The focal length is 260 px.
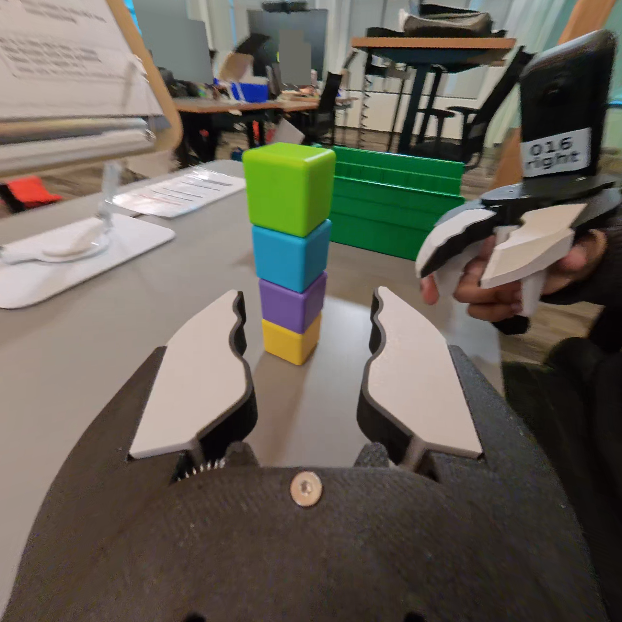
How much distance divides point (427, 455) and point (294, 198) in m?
0.13

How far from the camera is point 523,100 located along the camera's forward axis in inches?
7.35

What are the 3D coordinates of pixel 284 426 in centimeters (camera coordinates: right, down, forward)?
(-2.0, 8.8, 20.0)

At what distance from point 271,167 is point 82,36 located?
33.0cm

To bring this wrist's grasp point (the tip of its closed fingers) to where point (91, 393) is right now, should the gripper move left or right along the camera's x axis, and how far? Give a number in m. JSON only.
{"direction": "left", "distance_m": 0.177}

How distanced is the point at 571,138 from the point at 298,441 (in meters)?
0.29

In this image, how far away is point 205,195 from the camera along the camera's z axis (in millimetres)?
567

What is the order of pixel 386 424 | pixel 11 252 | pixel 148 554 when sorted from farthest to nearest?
1. pixel 11 252
2. pixel 386 424
3. pixel 148 554

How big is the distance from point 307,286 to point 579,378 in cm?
35.0

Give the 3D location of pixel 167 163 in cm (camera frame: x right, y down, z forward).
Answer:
(-130.0, -133.8, 237.2)

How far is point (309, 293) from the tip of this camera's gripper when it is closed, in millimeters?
47

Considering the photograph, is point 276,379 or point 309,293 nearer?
point 309,293

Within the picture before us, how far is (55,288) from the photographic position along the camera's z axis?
0.30 m

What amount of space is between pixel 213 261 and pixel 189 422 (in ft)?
1.11

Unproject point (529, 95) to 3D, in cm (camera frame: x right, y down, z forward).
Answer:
(15.3, -15.1, 18.3)

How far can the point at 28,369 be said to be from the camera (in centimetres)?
22.5

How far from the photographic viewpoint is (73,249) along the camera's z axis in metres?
0.35

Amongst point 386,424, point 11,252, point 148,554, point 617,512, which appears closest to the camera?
point 148,554

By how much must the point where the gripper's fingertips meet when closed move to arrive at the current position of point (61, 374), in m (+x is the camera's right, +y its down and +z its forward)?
(-0.212, 0.064, 0.079)

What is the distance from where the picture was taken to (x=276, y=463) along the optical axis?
0.18m

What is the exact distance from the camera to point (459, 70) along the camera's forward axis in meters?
1.95

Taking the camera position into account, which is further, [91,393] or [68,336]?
[68,336]

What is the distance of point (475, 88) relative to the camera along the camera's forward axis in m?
4.87

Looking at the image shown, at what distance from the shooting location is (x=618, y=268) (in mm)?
233

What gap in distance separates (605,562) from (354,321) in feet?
0.82

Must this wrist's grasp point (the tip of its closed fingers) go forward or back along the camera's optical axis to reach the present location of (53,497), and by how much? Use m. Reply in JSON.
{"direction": "back", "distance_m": 0.092}

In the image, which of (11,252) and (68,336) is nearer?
(68,336)
